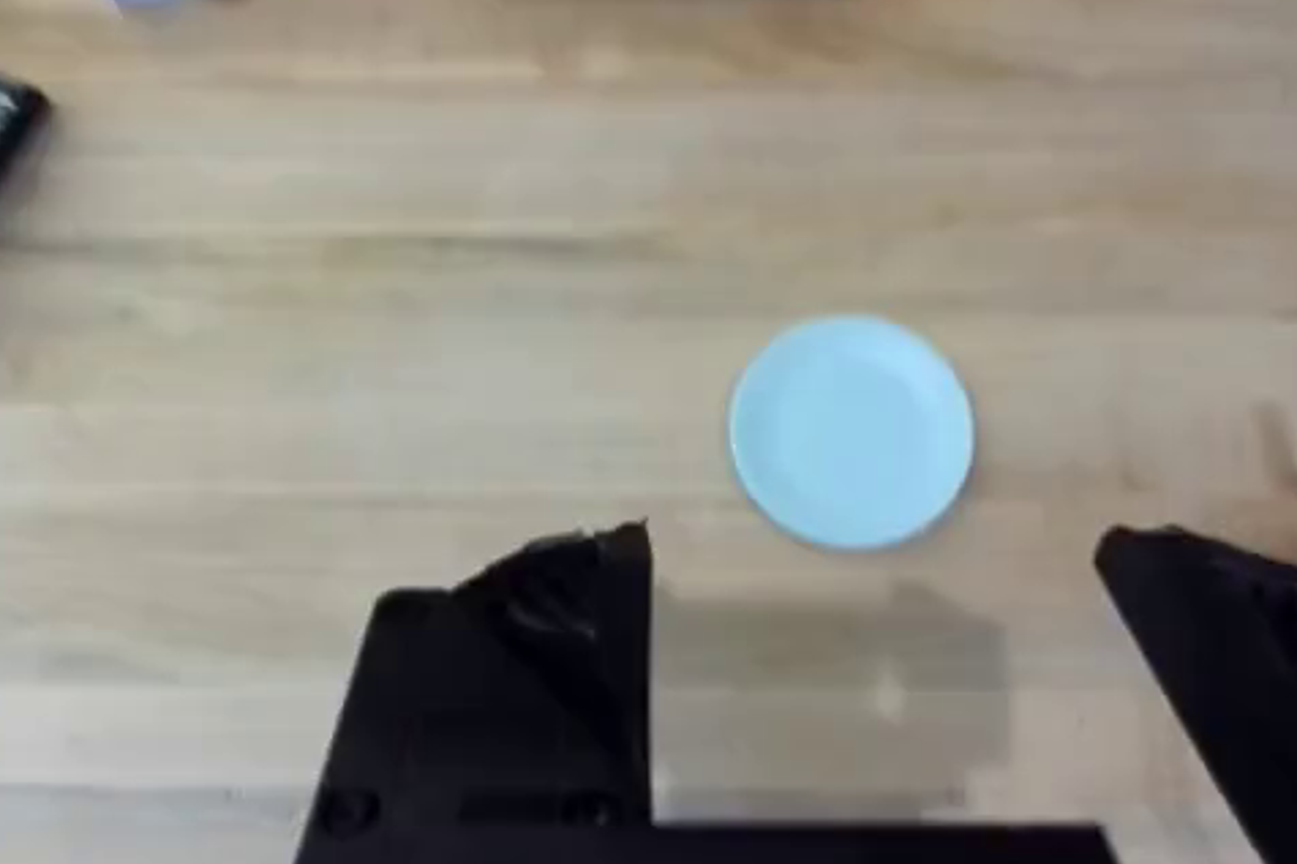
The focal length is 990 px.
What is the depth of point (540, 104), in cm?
52.2
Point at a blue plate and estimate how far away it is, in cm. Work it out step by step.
Pixel: (851, 399)
Edges: (731, 433), (971, 433)
Apparent span = 971 - 731 = 240 px
Actual span ~ 11.3 cm
Depth = focal length * actual span / apparent span = 990 * 11.3 / 240 = 46.6 cm
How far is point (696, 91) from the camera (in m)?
0.521
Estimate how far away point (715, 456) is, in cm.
47.9
